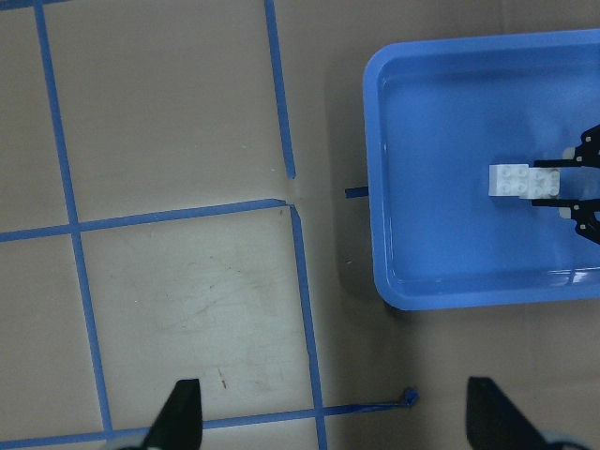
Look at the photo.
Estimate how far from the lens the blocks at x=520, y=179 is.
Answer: The camera is 441mm from the blocks at x=520, y=179.
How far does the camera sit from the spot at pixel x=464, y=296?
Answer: Close to 444mm.
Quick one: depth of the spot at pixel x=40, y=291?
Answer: I'd estimate 482mm.
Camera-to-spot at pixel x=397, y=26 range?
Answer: Somewhere near 450mm.
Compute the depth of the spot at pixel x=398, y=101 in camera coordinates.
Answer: Depth: 455mm.
